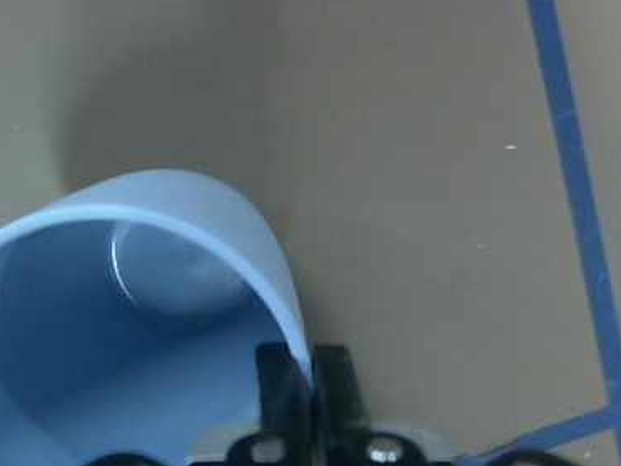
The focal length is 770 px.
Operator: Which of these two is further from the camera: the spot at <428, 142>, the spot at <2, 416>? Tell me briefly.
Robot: The spot at <428, 142> is further.
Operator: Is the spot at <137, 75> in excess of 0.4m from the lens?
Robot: no
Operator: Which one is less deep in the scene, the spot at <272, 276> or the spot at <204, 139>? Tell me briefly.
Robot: the spot at <272, 276>
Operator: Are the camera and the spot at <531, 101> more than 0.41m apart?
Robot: no
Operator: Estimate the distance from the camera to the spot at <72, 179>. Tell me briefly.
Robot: Roughly 0.242m.
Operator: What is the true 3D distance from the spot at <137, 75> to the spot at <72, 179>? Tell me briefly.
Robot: Approximately 0.039m.
